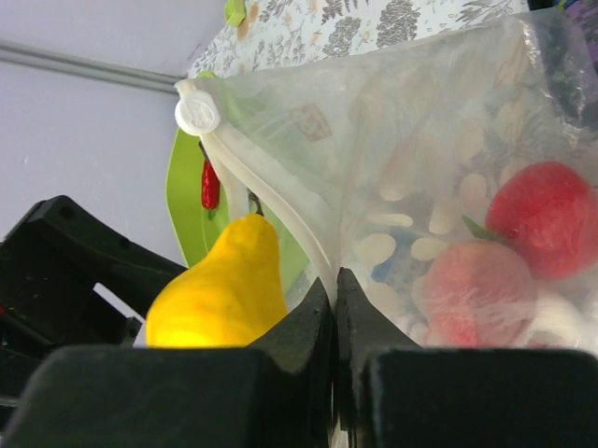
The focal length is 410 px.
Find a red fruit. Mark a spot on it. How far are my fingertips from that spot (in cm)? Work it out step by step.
Where the fingertips would meet: at (337, 278), depth ≈ 14.9 cm
Red fruit: at (559, 224), depth ≈ 25.5 cm
Forward = object depth − fingertip depth = 25.5 − 14.9 = 10.6 cm
Right of the fingertips ≈ 14.0 cm
Down from the fingertips ≈ -2.1 cm
Straight-line distance = √(forward² + right² + down²) = √(10.6² + 14.0² + (-2.1)²) = 17.7 cm
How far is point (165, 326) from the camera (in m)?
0.165
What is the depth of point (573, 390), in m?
0.031
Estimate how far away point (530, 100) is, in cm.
31.5
